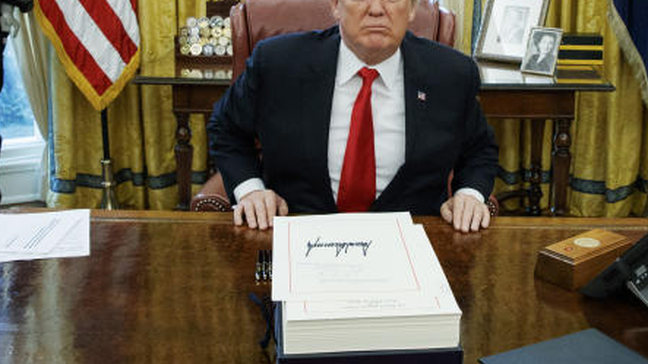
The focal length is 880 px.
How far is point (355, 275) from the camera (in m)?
1.10
